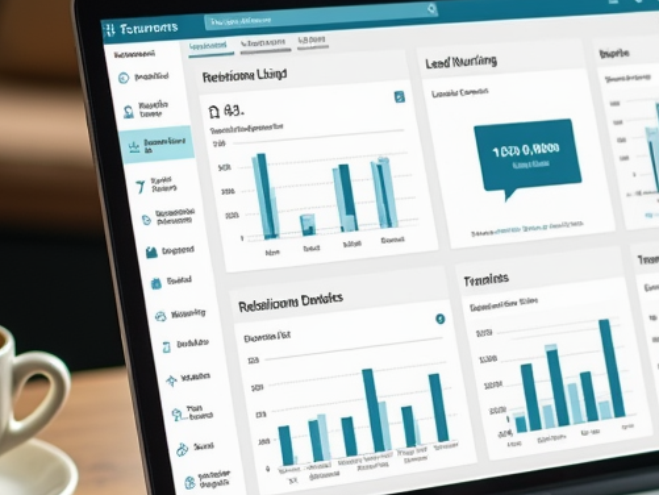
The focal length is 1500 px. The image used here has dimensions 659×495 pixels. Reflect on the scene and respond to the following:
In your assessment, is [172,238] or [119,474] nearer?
[172,238]

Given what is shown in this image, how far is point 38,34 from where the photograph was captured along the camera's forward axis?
8.86 feet

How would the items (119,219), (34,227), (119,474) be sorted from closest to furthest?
1. (119,219)
2. (119,474)
3. (34,227)

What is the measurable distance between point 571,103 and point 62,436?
1.47 feet

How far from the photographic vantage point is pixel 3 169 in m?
2.36

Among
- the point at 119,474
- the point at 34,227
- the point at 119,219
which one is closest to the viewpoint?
the point at 119,219

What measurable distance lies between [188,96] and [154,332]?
0.14 metres

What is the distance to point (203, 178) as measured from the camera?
0.90 metres

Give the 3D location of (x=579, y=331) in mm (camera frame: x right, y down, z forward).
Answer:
(159, 53, 949)

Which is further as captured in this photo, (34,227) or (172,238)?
(34,227)

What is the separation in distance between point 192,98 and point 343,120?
0.31 feet

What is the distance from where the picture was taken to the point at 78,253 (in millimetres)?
2343

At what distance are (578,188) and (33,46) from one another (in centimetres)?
188

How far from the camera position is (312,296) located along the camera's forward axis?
902mm

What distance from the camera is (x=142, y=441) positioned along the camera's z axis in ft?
2.78

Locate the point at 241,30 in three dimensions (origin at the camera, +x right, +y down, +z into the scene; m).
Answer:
(-0.05, -0.13, 0.93)

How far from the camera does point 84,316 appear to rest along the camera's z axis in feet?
7.65

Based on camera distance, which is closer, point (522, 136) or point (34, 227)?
point (522, 136)

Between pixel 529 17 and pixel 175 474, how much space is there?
0.38 metres

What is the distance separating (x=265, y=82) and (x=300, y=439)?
0.71 ft

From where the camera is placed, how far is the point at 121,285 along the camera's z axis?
87 cm

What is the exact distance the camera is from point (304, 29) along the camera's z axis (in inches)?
37.0

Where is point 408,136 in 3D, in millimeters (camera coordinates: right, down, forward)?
(49, -69, 940)
